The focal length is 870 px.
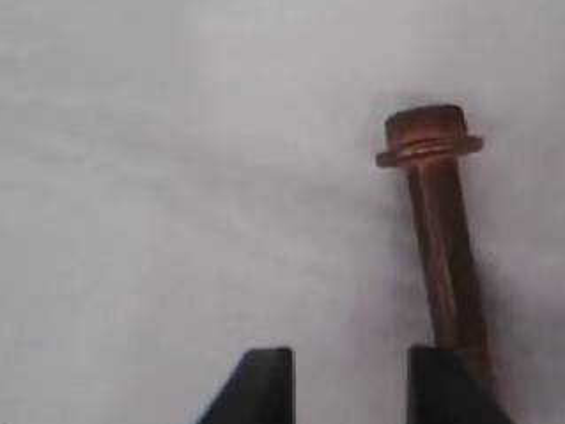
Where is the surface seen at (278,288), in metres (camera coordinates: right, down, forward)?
(-0.001, 0.016, 0.180)

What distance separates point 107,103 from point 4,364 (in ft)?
0.187

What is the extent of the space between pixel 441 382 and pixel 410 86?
9.3 centimetres

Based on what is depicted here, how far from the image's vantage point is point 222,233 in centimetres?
18.2

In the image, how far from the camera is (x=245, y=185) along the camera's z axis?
0.600 feet

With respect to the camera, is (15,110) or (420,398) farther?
(15,110)

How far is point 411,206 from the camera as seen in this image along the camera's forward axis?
0.586 ft

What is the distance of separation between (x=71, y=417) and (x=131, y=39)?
0.079 metres

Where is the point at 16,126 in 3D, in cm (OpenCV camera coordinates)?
(-5.6, -1.8, 18.9)

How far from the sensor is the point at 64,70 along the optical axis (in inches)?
7.47

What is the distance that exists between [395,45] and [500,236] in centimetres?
4.6

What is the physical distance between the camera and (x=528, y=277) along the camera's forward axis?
176 mm

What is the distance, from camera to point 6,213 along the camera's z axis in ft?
0.613

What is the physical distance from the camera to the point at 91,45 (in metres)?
0.190

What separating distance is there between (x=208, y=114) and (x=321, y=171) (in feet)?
0.088

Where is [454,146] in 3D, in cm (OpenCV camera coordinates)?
(3.3, -1.3, 16.6)

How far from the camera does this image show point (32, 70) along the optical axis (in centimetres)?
19.0

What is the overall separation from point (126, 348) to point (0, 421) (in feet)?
0.092

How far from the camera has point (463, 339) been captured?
0.538ft

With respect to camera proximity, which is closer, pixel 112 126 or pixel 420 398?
pixel 420 398
